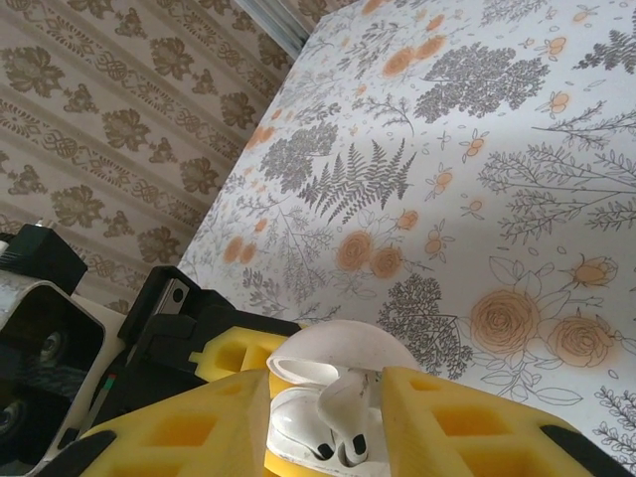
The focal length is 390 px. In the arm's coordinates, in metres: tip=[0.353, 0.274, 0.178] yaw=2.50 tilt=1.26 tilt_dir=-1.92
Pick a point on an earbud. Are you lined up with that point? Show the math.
Earbud: at (343, 401)
Spot straight below the gripper: (358, 398)
Gap right in the picture ~ -0.004 m
Gap up in the picture ~ 0.000 m
Picture right, in the arm's axes = (cos(yaw), sin(yaw)) = (cos(2.50), sin(2.50)) = (-0.801, 0.598)
Picture up, in the arm's axes = (-sin(yaw), cos(yaw)) = (-0.598, -0.801)
Move = gap right * picture right + gap up * picture up = -0.004 * (-0.801, 0.598) + 0.000 * (-0.598, -0.801) = (0.003, -0.002) m
New position = tip + move = (0.353, 0.274) + (0.003, -0.002) = (0.356, 0.272) m
Distance to move = sqrt(0.003**2 + (-0.002)**2) = 0.004 m
Lined up (within 0.02 m)? 0.004 < 0.02, so yes
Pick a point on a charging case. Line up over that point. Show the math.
Charging case: at (314, 357)
Spot straight below the gripper: (358, 398)
Gap right in the picture ~ -0.007 m
Gap up in the picture ~ 0.011 m
Picture right, in the arm's axes = (cos(yaw), sin(yaw)) = (cos(2.50), sin(2.50)) = (-0.801, 0.598)
Picture up, in the arm's axes = (-sin(yaw), cos(yaw)) = (-0.598, -0.801)
Move = gap right * picture right + gap up * picture up = -0.007 * (-0.801, 0.598) + 0.011 * (-0.598, -0.801) = (-0.001, -0.013) m
New position = tip + move = (0.353, 0.274) + (-0.001, -0.013) = (0.352, 0.261) m
Distance to move = sqrt((-0.001)**2 + (-0.013)**2) = 0.013 m
Lined up before the move (within 0.02 m)? 0.013 < 0.02, so yes
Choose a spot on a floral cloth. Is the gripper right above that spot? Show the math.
Floral cloth: at (431, 184)
Spot straight below the gripper: (358, 398)
Gap right in the picture ~ -0.013 m (measured in the arm's xy plane; from this camera angle, the point appears right of the landing spot)
Gap up in the picture ~ 0.209 m
Picture right, in the arm's axes = (cos(yaw), sin(yaw)) = (cos(2.50), sin(2.50)) = (-0.801, 0.598)
Picture up, in the arm's axes = (-sin(yaw), cos(yaw)) = (-0.598, -0.801)
Move = gap right * picture right + gap up * picture up = -0.013 * (-0.801, 0.598) + 0.209 * (-0.598, -0.801) = (-0.115, -0.175) m
New position = tip + move = (0.353, 0.274) + (-0.115, -0.175) = (0.238, 0.099) m
Distance to move = sqrt((-0.115)**2 + (-0.175)**2) = 0.209 m
Lined up (within 0.02 m)? 0.209 >= 0.02, so no
